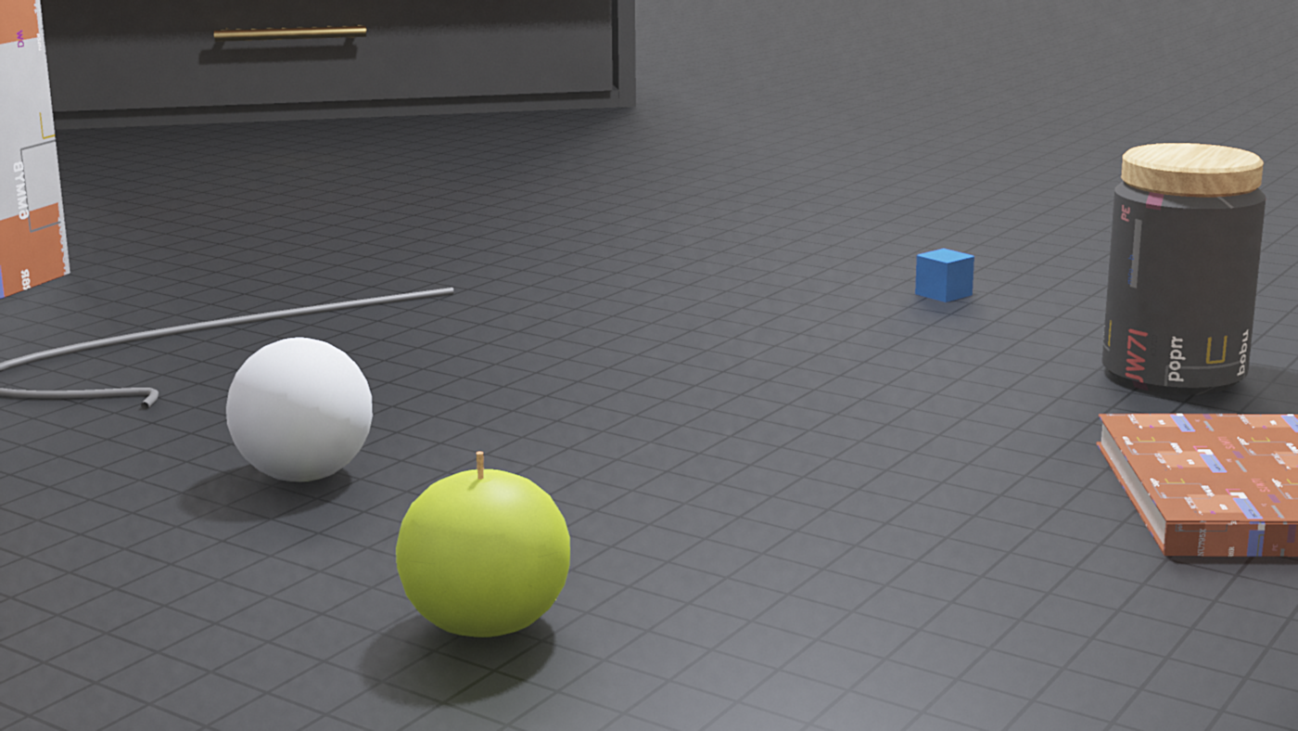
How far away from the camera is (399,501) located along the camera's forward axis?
803mm

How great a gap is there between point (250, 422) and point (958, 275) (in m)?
0.499

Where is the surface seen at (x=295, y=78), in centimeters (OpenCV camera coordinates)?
(-34.9, -28.3, 174.0)

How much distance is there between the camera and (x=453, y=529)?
643 millimetres

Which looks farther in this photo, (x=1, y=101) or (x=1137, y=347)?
(x=1, y=101)

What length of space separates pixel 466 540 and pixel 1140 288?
445 mm

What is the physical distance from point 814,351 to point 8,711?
52.5 centimetres

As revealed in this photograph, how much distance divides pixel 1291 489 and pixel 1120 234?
21.0 centimetres

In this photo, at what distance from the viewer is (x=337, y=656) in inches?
25.91

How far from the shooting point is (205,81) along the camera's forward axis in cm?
172.5

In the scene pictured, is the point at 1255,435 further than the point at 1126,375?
No

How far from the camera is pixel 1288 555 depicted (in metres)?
0.738

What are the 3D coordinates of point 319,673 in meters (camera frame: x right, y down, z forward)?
(-0.120, 0.113, 0.645)

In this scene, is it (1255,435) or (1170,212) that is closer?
(1255,435)

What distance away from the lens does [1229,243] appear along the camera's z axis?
2.978ft

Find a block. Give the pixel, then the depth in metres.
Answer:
(944, 275), 1.108 metres

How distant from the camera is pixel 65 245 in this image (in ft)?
3.895

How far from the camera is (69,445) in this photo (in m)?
0.876
